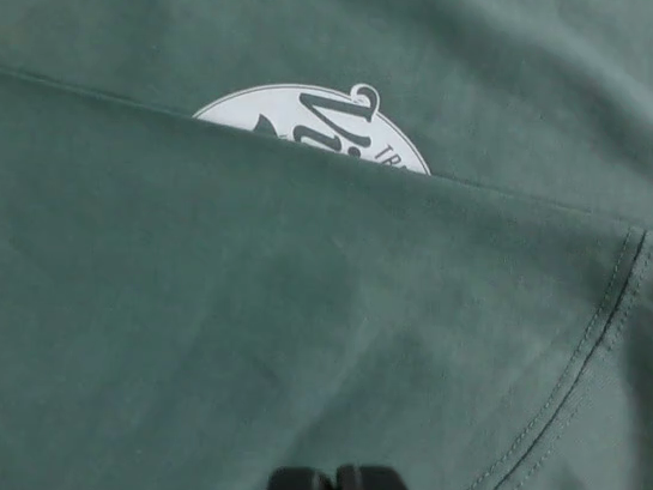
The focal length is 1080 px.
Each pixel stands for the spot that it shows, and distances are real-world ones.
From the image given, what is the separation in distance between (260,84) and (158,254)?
62 millimetres

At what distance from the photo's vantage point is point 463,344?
0.981ft

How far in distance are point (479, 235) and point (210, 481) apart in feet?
0.337

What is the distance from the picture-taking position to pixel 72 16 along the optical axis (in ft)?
1.075

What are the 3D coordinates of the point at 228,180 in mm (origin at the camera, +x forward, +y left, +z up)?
(312, 28, 19)

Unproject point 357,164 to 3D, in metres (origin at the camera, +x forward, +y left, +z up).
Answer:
(0.317, -0.009, 0.023)

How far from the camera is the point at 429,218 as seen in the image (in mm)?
312

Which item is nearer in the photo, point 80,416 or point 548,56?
point 80,416

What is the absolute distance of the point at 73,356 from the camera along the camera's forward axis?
0.946 feet

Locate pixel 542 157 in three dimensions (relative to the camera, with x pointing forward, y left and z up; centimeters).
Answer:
(32.3, -6.4, 2.6)

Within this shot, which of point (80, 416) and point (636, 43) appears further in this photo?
point (636, 43)

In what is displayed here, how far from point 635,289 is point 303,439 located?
10.3 cm

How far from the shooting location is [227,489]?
0.917 ft

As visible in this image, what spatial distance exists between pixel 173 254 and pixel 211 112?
46 mm

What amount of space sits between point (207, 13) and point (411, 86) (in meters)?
0.066

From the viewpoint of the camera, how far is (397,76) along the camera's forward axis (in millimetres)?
330

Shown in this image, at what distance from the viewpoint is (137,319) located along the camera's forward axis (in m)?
0.294

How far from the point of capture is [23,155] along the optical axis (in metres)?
0.309

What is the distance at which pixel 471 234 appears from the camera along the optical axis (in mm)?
312

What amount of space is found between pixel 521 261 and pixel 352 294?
4.9cm
